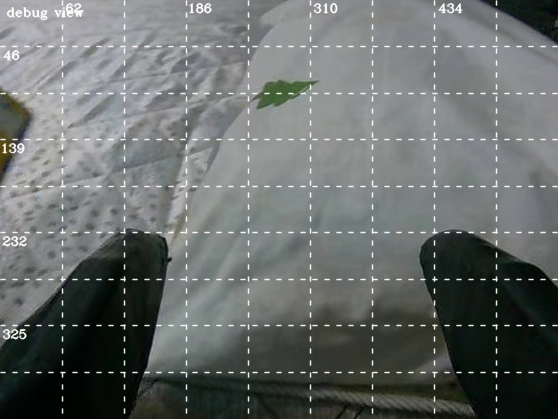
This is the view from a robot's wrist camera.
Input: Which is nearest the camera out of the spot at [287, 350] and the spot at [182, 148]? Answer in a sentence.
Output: Between the spot at [287, 350] and the spot at [182, 148], the one closer to the camera is the spot at [287, 350].
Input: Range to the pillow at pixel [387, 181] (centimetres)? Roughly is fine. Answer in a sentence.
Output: From where the picture was taken, the pillow at pixel [387, 181] is about 24 centimetres away.
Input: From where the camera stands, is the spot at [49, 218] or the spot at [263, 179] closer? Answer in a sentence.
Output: Between the spot at [49, 218] and the spot at [263, 179], the one more in the foreground is the spot at [263, 179].
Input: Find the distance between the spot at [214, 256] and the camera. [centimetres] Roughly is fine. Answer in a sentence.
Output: The spot at [214, 256] appears at a camera distance of 24 centimetres.
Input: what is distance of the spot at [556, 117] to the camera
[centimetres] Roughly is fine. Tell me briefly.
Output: The camera depth at the spot at [556, 117] is 25 centimetres.
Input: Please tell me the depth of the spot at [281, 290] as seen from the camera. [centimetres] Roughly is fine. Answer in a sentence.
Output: From where the picture was taken, the spot at [281, 290] is about 23 centimetres away.
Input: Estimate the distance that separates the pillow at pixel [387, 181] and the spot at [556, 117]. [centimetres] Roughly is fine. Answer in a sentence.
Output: The Euclidean distance from the pillow at pixel [387, 181] to the spot at [556, 117] measures 11 centimetres.
